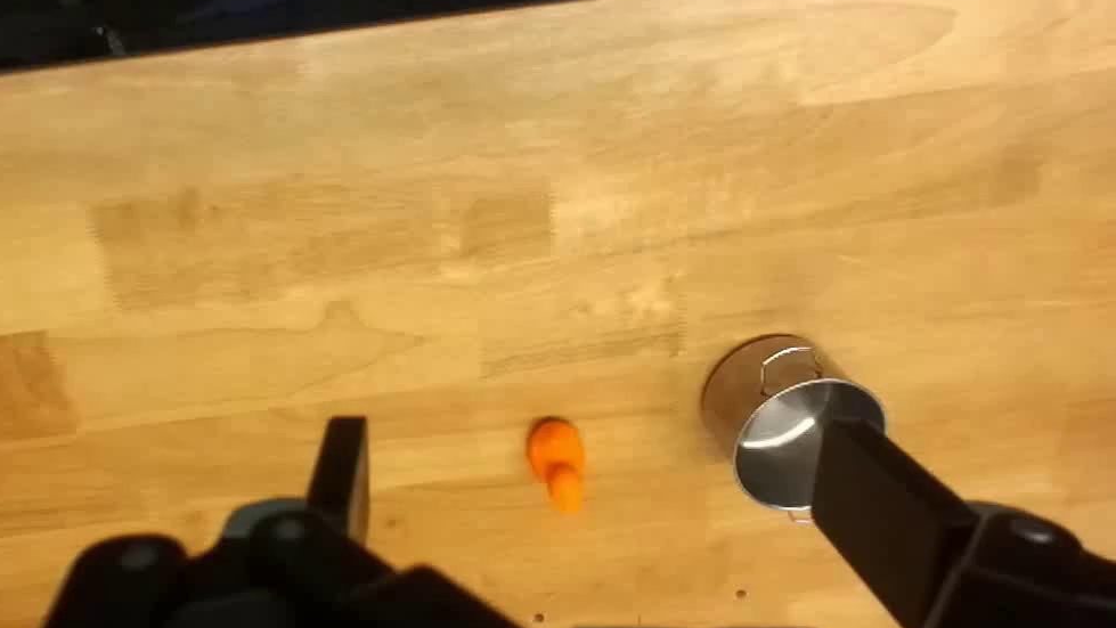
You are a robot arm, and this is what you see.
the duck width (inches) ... 1.5
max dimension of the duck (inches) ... 2.4
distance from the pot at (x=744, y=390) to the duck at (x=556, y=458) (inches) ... 5.0
